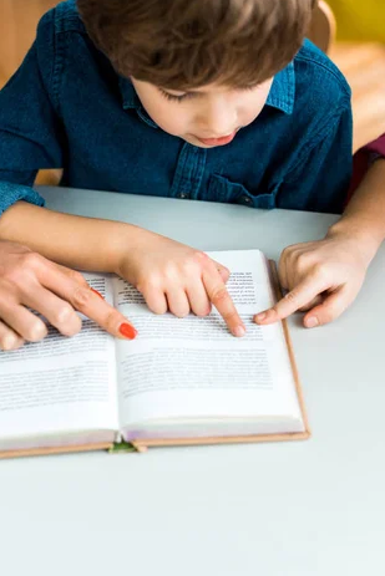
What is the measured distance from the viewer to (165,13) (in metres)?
0.68

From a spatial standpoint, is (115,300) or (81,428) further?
(115,300)

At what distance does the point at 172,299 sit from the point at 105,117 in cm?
29

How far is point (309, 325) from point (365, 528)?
0.24 m

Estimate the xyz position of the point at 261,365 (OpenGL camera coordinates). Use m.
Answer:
(0.07, -0.08, -0.80)

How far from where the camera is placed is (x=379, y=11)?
250 centimetres

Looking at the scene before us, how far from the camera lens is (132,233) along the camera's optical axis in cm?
92

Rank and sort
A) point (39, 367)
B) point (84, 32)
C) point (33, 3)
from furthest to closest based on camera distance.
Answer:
point (33, 3) > point (84, 32) > point (39, 367)

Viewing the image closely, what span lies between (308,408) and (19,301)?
317 mm

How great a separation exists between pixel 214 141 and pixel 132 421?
323 mm

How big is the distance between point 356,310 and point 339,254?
7 centimetres

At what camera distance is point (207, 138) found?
86 cm

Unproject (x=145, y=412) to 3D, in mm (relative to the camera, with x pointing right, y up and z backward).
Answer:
(-43, -113, -732)

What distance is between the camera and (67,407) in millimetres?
741

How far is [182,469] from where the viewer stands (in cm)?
73

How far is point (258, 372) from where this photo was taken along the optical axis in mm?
787

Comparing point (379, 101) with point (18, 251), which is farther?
point (379, 101)

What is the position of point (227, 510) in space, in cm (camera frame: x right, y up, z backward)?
(3, -19, -70)

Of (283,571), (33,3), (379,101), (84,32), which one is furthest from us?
(379,101)

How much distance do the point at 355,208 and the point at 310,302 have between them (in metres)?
0.18

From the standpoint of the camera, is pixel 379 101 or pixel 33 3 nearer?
pixel 33 3

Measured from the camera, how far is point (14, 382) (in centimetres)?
77

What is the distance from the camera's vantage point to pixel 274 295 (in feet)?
2.94
